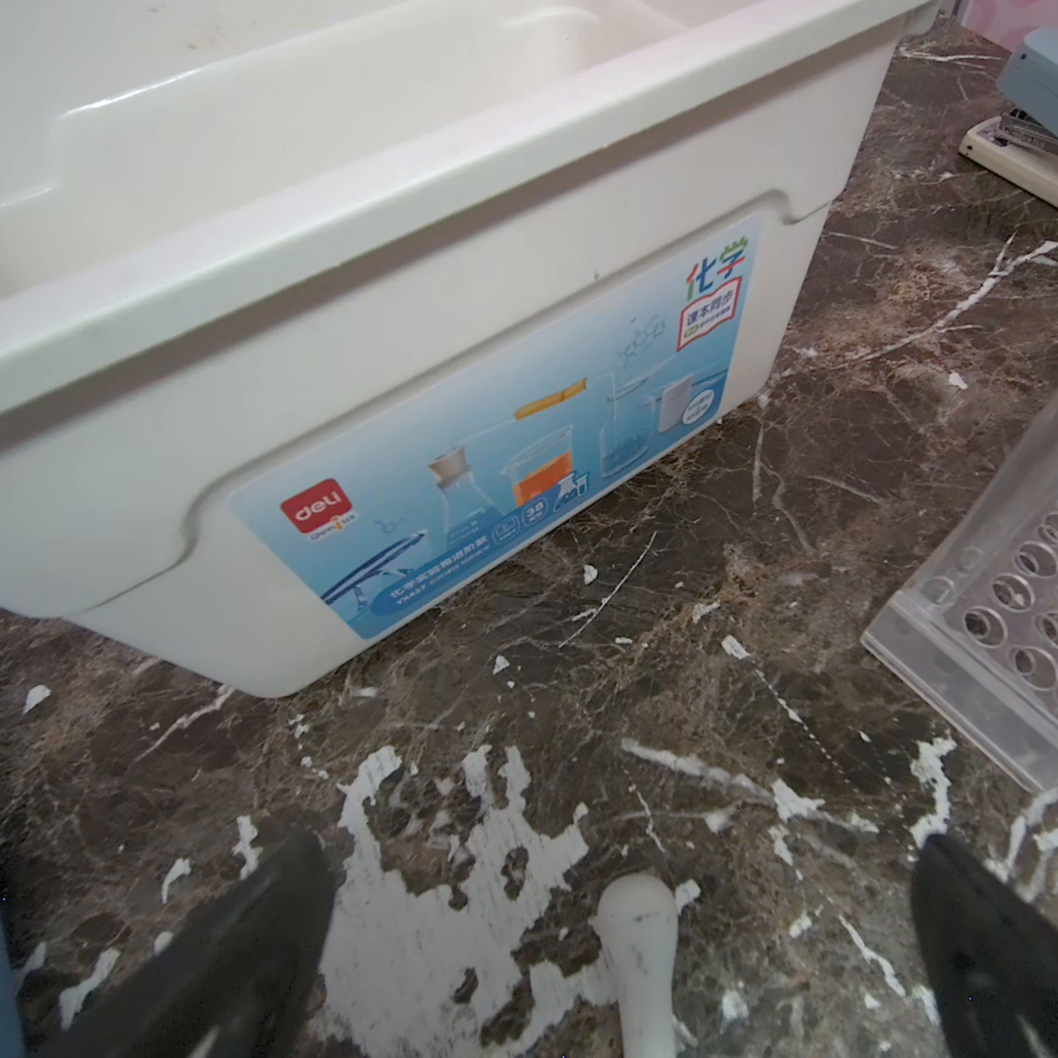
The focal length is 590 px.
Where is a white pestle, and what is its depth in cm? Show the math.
Location: (638, 962)
Opposite edges: (606, 965), (674, 965)
Size in the image = 674 - 606 = 68 px
Physical size: about 2.0 cm
Distance = focal length * physical size / size in the image = 590 * 2.0 / 68 = 17.4 cm
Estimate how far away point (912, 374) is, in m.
0.31
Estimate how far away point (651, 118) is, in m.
0.13
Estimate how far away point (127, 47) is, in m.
0.23
